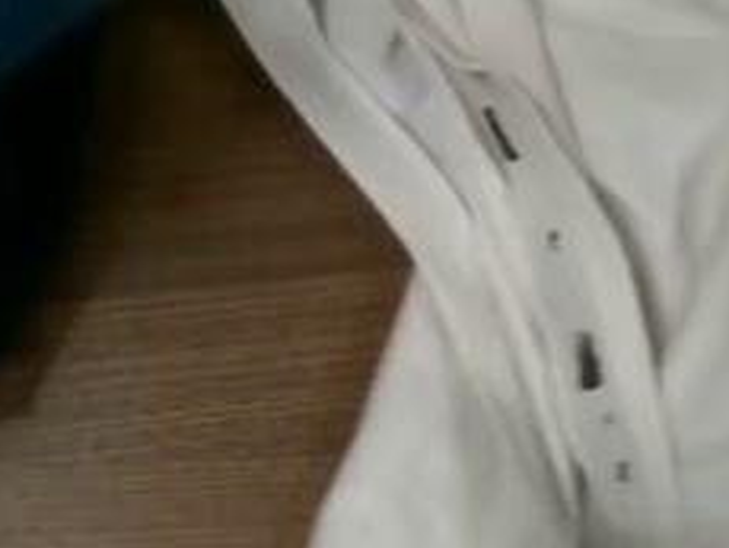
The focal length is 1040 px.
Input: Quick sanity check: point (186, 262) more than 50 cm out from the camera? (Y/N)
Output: N
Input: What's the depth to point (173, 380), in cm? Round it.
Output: 25 cm
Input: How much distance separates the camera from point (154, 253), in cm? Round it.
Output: 25 cm
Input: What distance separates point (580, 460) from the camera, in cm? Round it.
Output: 25 cm
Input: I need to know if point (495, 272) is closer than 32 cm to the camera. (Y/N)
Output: Y
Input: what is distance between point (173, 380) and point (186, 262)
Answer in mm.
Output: 28 mm
